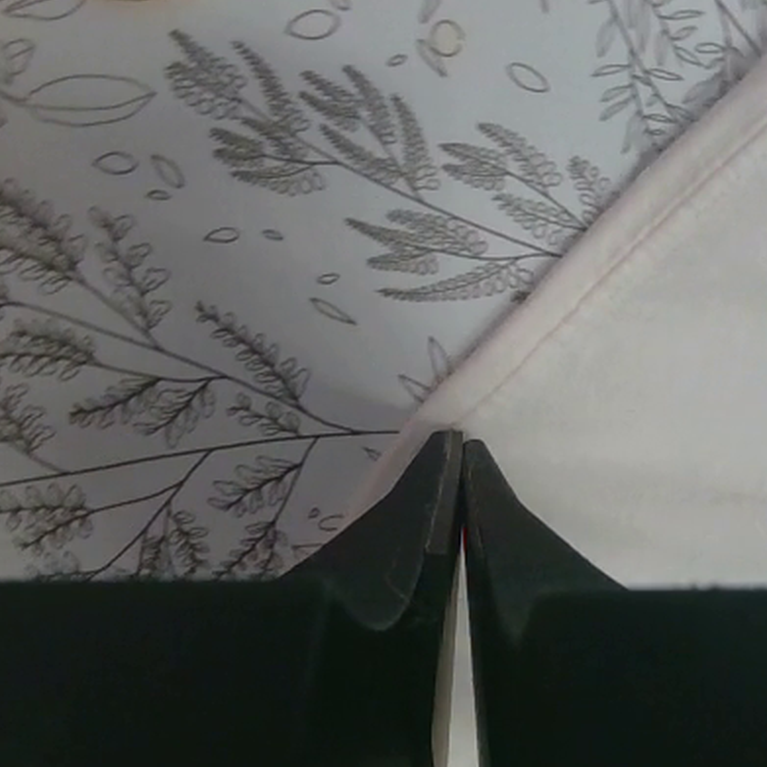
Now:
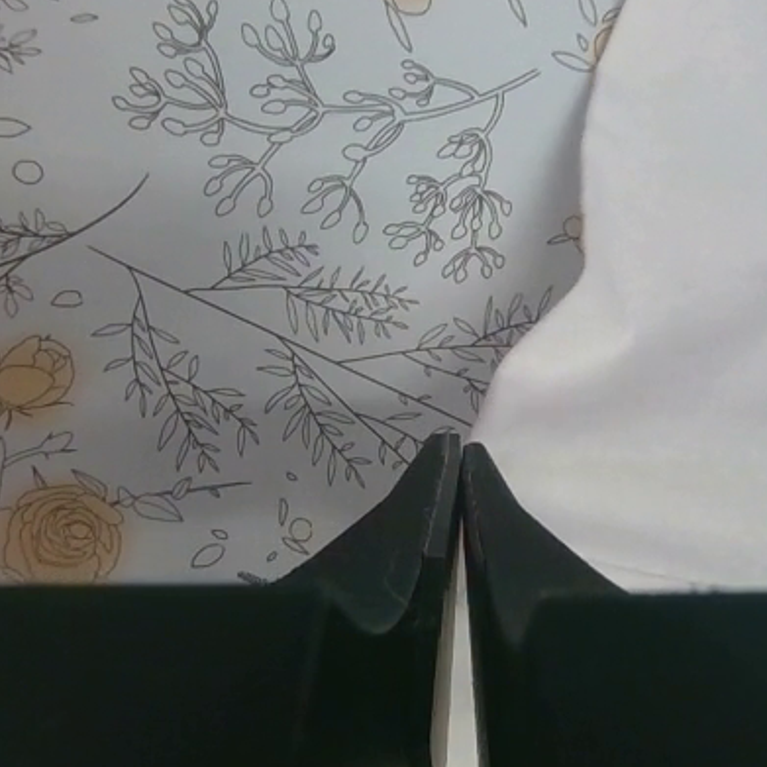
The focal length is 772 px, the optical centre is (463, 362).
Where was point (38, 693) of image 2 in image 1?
on the gripper
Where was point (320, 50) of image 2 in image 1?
out of view
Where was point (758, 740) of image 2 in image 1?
on the gripper
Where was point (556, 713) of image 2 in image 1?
on the gripper
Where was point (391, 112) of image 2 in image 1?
out of view
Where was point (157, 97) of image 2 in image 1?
out of view
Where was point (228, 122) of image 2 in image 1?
out of view
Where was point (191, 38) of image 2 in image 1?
out of view
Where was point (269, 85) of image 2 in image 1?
out of view
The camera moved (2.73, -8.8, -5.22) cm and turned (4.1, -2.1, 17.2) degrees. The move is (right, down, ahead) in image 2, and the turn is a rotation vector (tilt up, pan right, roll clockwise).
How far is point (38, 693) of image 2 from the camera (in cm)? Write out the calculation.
In image 1: it moves with the camera, so can't triangulate
Depth by eye: about 3.1 cm
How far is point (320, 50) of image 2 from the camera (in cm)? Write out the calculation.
In image 1: out of view, so can't triangulate
Depth by eye: about 18.6 cm
